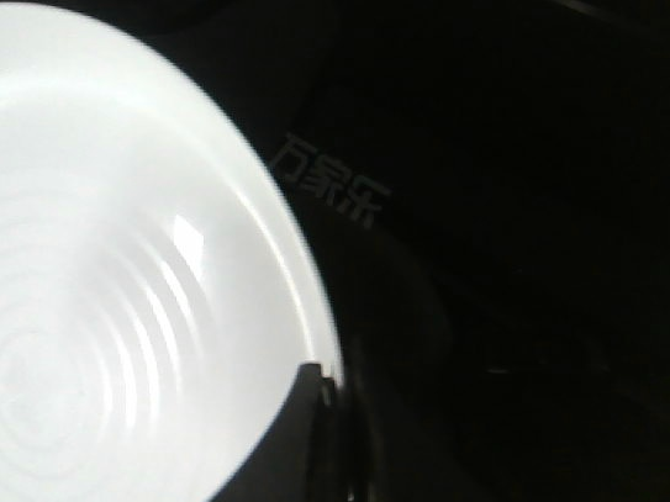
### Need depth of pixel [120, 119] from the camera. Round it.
15 cm

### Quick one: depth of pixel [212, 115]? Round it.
14 cm

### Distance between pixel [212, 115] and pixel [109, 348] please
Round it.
7 cm

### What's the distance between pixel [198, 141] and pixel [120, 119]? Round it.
2 cm

